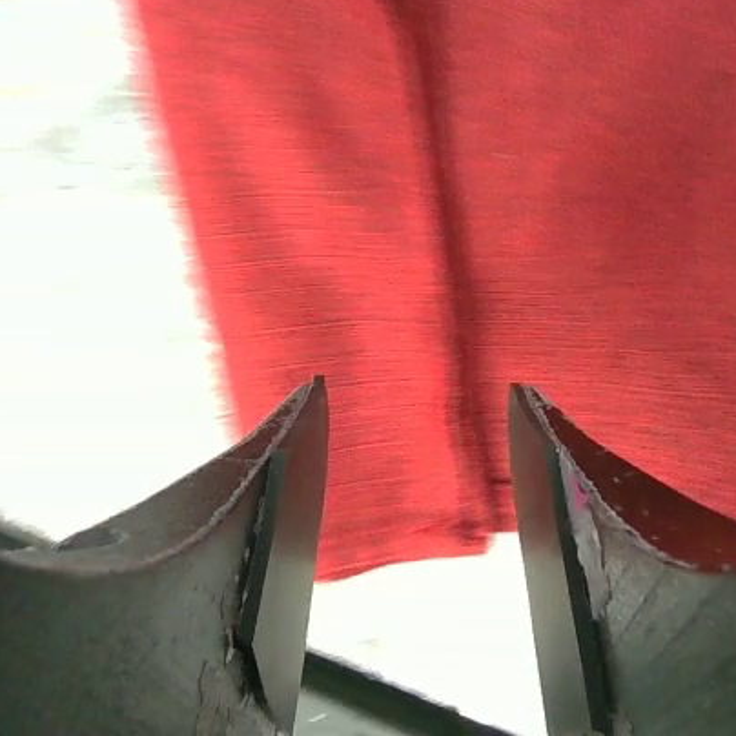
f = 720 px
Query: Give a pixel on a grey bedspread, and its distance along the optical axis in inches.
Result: I don't see any grey bedspread in this image.
